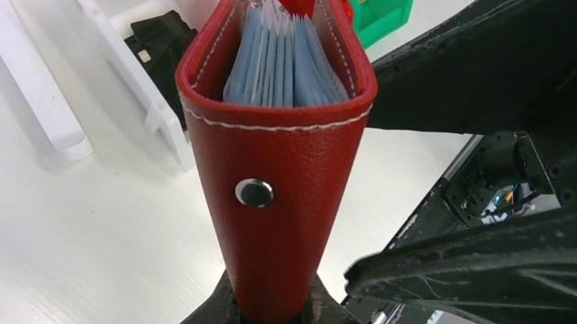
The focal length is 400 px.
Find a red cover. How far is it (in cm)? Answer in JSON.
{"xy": [289, 147], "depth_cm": 6.2}
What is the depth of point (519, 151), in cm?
53.4
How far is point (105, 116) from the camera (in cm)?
38.5
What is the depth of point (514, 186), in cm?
61.3
